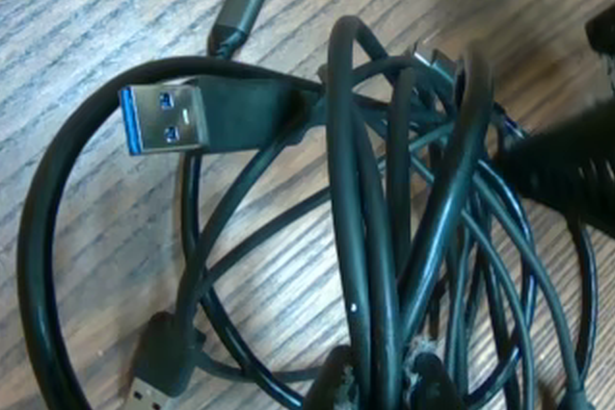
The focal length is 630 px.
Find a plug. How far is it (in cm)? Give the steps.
Pixel: (166, 358)
Endpoints: (136, 359), (186, 384)
Size in the image = √((186 − 136)² + (384 − 359)²) = 56 px
Real size ≈ 1.6 cm
Depth = focal length × real size / size in the image = 630 × 1.6 / 56 = 18.0 cm
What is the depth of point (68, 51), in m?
0.179
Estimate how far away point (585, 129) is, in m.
0.163
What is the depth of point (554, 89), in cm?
25.0
